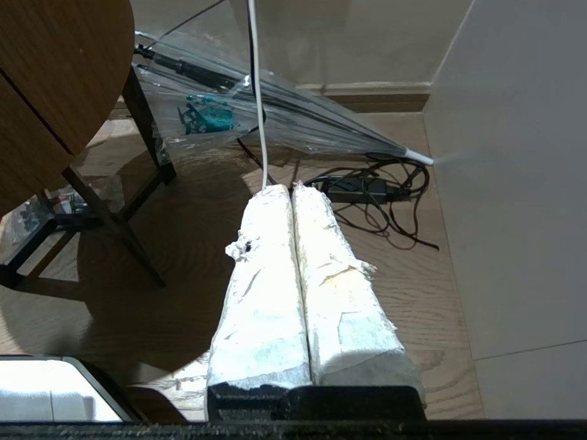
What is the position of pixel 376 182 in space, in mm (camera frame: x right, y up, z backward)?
(163, 75, -815)

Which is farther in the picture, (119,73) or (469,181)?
(469,181)

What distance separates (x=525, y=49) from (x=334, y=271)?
576mm

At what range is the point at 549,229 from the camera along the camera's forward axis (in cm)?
49.9

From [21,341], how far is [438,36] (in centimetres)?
92.5

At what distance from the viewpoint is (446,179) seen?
30.62 inches

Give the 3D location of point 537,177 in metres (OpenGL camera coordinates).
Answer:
(0.301, 0.052, -0.516)

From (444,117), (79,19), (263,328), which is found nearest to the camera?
(263,328)

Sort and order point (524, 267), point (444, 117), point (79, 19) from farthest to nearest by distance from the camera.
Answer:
point (444, 117) → point (524, 267) → point (79, 19)

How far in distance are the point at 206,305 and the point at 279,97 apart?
403mm

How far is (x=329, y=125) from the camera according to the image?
755 mm

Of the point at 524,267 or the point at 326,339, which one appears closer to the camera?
the point at 326,339

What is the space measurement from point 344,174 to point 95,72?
0.59 meters

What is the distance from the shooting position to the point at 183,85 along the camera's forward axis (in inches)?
26.94

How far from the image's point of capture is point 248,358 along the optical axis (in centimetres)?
7.1

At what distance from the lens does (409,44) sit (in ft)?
2.42

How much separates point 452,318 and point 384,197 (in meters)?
0.26

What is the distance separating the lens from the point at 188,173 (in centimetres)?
80.6

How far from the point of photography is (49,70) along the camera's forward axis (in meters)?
0.25

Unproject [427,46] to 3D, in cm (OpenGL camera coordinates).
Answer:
(24.3, 31.8, -74.6)

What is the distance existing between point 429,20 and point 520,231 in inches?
15.28

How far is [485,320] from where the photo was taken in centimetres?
65.3

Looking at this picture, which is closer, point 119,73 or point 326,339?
point 326,339
